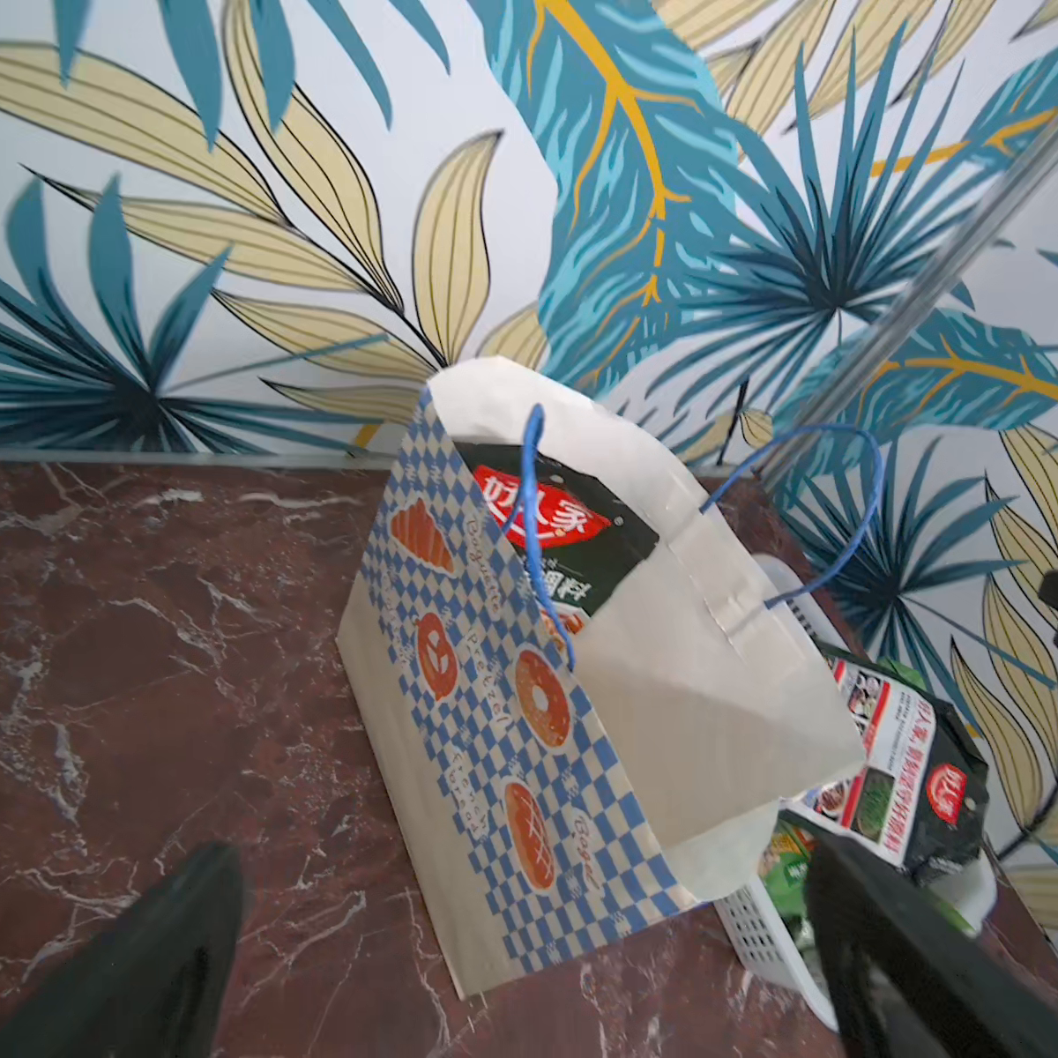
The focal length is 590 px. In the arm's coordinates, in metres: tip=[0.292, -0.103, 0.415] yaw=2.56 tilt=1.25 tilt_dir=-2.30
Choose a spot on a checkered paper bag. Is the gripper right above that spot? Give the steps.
Checkered paper bag: at (586, 791)
Where the gripper would land: (270, 1050)
Gap right in the image: about 0.092 m
Gap up in the image: about 0.073 m
Image right, in the arm's axes = (cos(yaw), sin(yaw)) = (cos(2.56), sin(2.56)) = (-0.836, 0.549)
Image up, in the arm's axes = (-sin(yaw), cos(yaw)) = (-0.549, -0.836)
Move = gap right * image right + gap up * image up = 0.092 * (-0.836, 0.549) + 0.073 * (-0.549, -0.836) = (-0.117, -0.011) m
Goal = tip + move = (0.292, -0.103) + (-0.117, -0.011) = (0.175, -0.114) m
Length of the move = sqrt((-0.117)^2 + (-0.011)^2) = 0.118 m
Lined up (within 0.02 m)? 0.118 >= 0.02, so no
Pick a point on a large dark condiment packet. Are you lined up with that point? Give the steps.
Large dark condiment packet: at (598, 538)
Where the gripper would land: (270, 1050)
Gap right in the image: about 0.133 m
Gap up in the image: about 0.255 m
Image right, in the arm's axes = (cos(yaw), sin(yaw)) = (cos(2.56), sin(2.56)) = (-0.836, 0.549)
Image up, in the arm's axes = (-sin(yaw), cos(yaw)) = (-0.549, -0.836)
Move = gap right * image right + gap up * image up = 0.133 * (-0.836, 0.549) + 0.255 * (-0.549, -0.836) = (-0.251, -0.140) m
Goal = tip + move = (0.292, -0.103) + (-0.251, -0.140) = (0.041, -0.243) m
Length of the move = sqrt((-0.251)^2 + (-0.140)^2) = 0.287 m
Lined up (within 0.02 m)? 0.287 >= 0.02, so no
